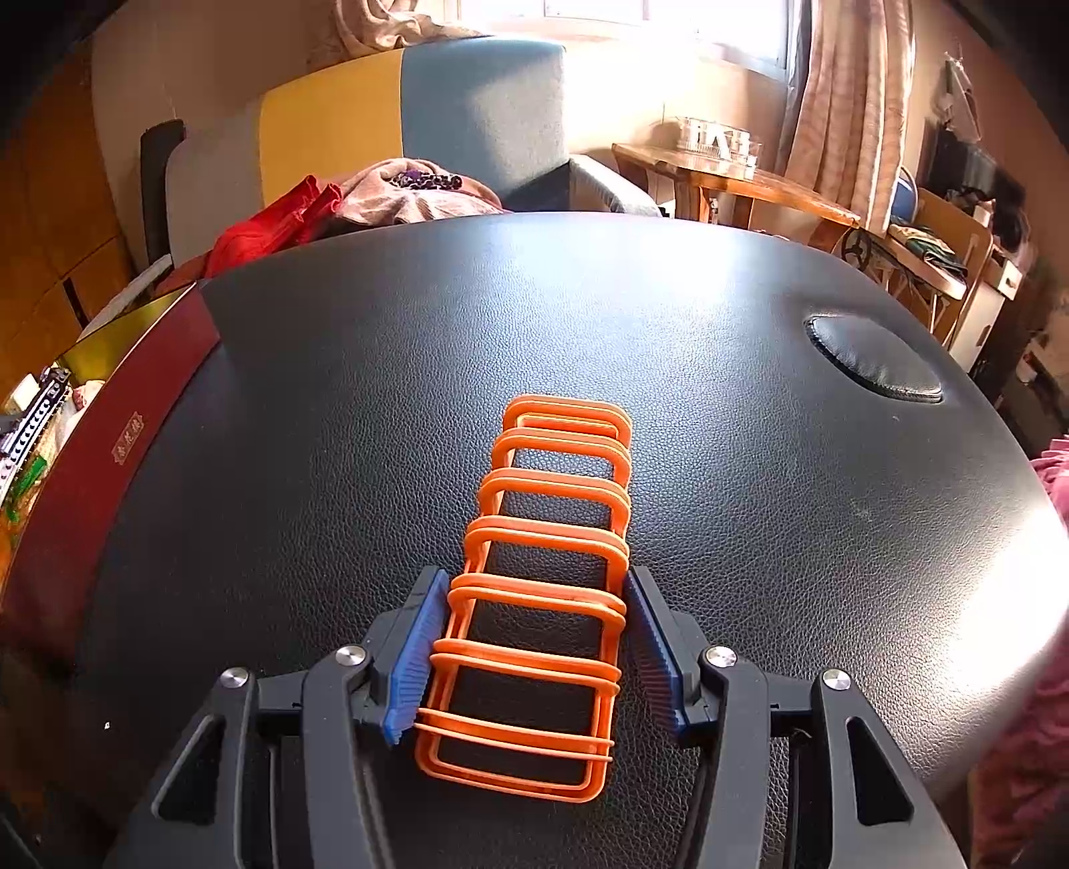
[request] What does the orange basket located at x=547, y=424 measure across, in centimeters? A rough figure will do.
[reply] 5 centimeters
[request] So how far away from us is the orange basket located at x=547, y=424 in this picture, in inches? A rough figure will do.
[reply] 6 inches
